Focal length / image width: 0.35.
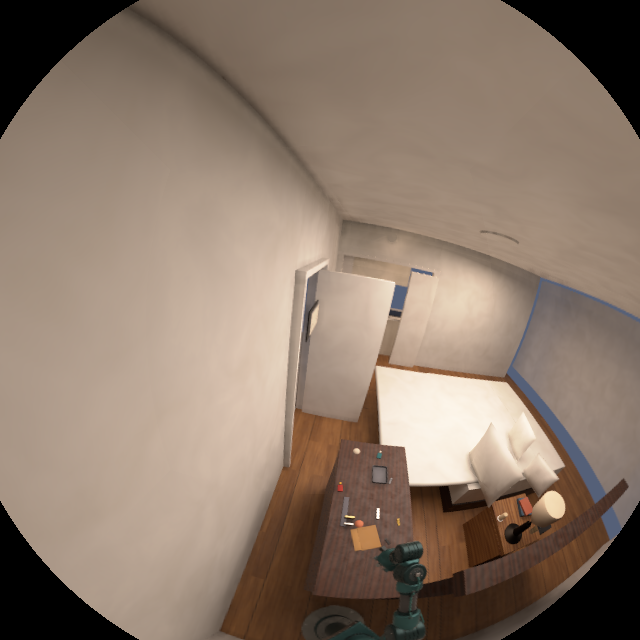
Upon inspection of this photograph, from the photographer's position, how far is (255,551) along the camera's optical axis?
3.580ft

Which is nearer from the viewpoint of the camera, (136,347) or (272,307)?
(136,347)

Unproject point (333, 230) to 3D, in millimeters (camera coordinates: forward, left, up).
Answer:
(2748, -177, 1176)

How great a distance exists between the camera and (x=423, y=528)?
134.7cm

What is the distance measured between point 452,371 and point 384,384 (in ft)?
8.781

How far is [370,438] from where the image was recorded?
259.5 centimetres

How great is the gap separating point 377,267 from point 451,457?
11.859 ft

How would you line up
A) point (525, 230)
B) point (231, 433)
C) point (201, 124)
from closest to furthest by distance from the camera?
point (201, 124)
point (231, 433)
point (525, 230)

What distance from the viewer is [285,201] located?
891 millimetres

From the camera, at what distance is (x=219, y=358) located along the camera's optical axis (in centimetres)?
61.8

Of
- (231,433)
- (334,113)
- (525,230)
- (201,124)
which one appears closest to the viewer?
(201,124)

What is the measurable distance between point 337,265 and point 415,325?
1941mm

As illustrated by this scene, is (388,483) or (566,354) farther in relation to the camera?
(566,354)

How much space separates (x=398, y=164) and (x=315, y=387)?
2558mm

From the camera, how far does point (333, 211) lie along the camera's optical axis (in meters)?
2.423

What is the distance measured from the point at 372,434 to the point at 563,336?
17.073 feet

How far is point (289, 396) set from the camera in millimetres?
1668

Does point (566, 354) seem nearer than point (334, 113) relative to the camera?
No

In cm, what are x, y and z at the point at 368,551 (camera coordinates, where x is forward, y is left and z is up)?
(72.7, -27.1, -129.3)

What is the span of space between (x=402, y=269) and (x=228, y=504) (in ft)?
14.807

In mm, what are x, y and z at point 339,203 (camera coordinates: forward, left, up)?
(2102, -205, 1224)

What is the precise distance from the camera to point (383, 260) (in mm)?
3905

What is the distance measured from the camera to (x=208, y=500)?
0.552 m
